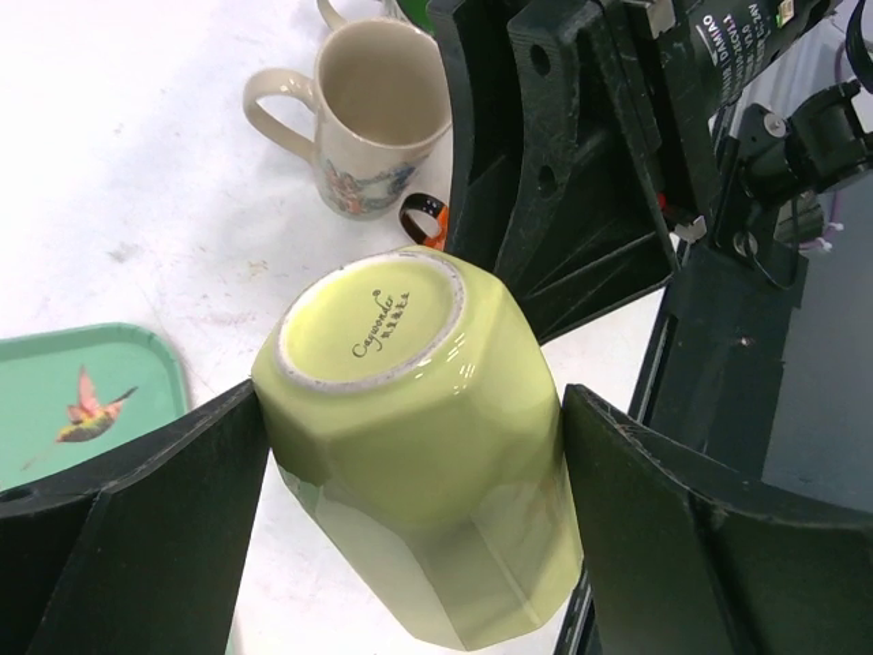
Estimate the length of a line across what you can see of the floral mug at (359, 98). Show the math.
Physical size ≈ 12.7 cm
Opposite edges: (304, 159), (421, 31)
Size in the image = √((421 − 304)² + (159 − 31)²) = 173 px
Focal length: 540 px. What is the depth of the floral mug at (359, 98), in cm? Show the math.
Distance = focal length × physical size / size in the image = 540 × 12.7 / 173 = 39.6 cm
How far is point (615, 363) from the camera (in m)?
0.499
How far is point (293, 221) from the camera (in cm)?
44.0
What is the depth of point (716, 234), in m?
0.551
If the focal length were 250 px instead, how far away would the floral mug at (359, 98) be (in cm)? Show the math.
Distance = focal length × physical size / size in the image = 250 × 12.7 / 173 = 18.4 cm
